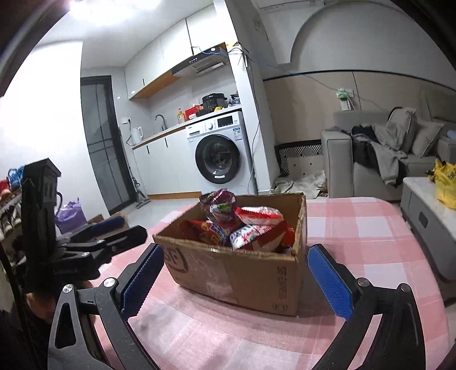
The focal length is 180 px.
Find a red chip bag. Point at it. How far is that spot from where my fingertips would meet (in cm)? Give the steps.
Where the fingertips would meet: at (237, 245), depth ≈ 12.9 cm
Red chip bag: at (249, 215), depth ≈ 25.4 cm
Ahead = object depth - fingertip depth = 25.4 - 12.9 = 12.5 cm
Right of the fingertips ≈ 1.8 cm
Down from the fingertips ≈ -1.0 cm
Straight-line distance = sqrt(ahead^2 + right^2 + down^2) = sqrt(12.5^2 + 1.8^2 + (-1.0)^2) = 12.7 cm
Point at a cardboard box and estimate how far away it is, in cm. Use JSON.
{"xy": [263, 281], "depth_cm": 17.2}
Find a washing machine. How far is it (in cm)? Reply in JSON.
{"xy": [217, 140], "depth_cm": 171.8}
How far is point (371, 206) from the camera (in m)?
0.37
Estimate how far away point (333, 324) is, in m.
0.16
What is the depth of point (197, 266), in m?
0.21
